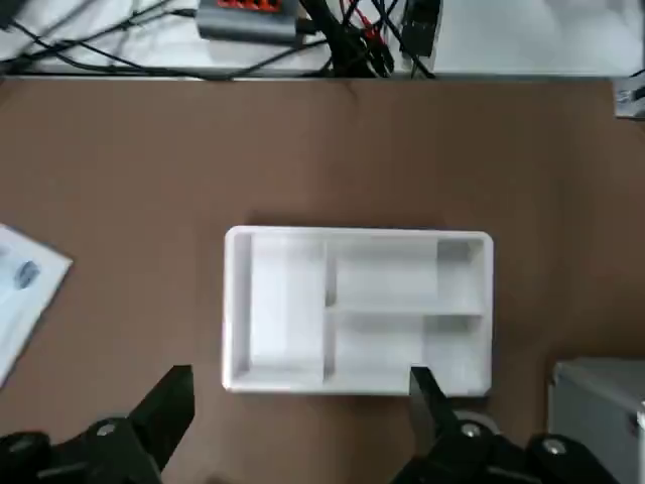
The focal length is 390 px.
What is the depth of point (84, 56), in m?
0.39
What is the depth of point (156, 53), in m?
0.39
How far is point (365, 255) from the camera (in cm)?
37.6
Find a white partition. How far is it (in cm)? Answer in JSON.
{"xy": [359, 309], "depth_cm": 37.5}
